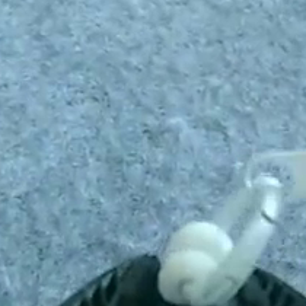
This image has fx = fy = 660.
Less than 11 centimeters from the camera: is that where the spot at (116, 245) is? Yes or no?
No
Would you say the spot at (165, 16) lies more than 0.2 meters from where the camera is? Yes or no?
Yes
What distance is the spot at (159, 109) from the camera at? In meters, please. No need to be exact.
About 0.26 meters
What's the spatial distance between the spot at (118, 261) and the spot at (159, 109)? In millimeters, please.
About 65 millimeters
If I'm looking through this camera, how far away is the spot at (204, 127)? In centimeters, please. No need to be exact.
About 26 centimeters
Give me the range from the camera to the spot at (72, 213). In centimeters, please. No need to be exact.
About 23 centimeters
